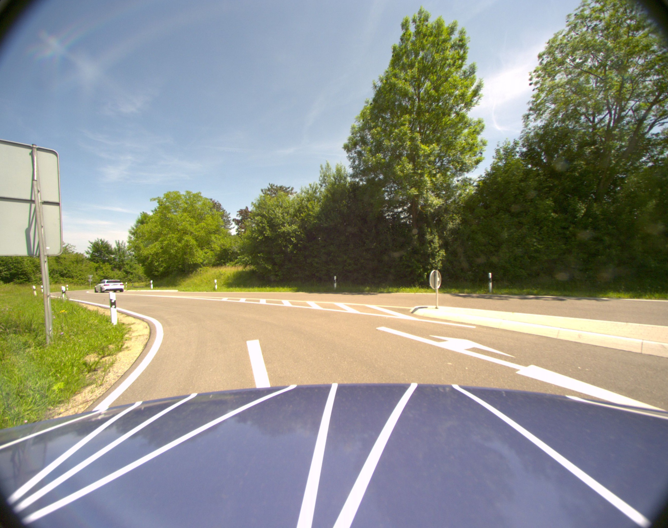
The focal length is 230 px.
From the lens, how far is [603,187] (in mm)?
12219

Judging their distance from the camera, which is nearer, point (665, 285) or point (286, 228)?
point (665, 285)

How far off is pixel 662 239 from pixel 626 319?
282 inches

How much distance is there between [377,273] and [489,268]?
7.27 metres

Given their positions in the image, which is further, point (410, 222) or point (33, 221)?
point (410, 222)

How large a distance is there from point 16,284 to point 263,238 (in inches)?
1740

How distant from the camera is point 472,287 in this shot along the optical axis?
14487mm

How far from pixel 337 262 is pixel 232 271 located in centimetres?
1434

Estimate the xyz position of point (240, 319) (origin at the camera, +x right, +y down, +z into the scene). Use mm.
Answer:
(-3216, 1778, 7984)

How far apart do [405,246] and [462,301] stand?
7.09 metres

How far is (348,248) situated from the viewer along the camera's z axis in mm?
19117

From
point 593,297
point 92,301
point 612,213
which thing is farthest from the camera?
point 92,301

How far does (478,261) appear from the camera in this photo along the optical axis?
14400mm

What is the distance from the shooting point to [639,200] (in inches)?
402

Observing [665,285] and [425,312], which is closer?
[425,312]

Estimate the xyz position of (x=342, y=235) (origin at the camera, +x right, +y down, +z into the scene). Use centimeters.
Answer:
(64, -259, 1964)

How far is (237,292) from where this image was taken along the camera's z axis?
19.3 m

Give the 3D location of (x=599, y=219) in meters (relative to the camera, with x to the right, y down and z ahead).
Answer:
(12.40, -2.21, 10.99)

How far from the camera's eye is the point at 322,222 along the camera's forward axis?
1817cm

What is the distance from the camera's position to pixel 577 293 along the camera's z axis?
11.5 metres

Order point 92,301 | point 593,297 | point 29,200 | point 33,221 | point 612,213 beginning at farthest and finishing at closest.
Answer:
point 92,301
point 612,213
point 593,297
point 33,221
point 29,200

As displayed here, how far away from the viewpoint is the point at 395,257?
56.1 ft

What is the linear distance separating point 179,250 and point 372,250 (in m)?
22.8
